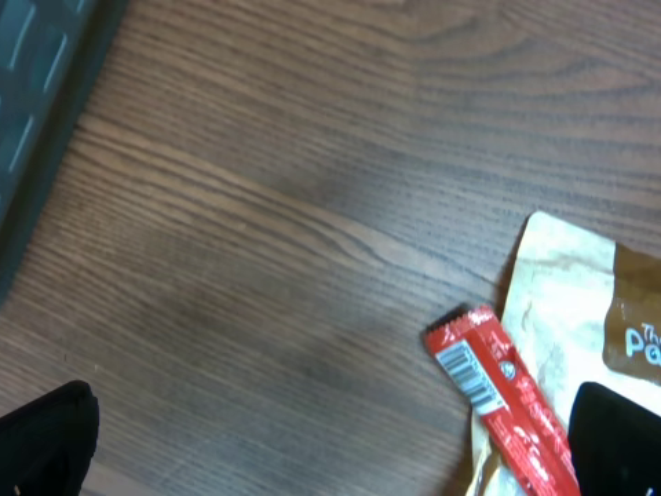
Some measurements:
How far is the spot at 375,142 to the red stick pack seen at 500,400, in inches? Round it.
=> 5 inches.
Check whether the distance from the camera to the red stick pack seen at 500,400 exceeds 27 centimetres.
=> No.
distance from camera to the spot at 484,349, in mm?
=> 204 millimetres.
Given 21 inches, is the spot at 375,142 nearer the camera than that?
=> Yes.
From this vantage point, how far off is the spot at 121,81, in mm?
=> 232 millimetres.
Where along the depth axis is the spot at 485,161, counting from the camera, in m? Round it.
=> 0.22 metres.
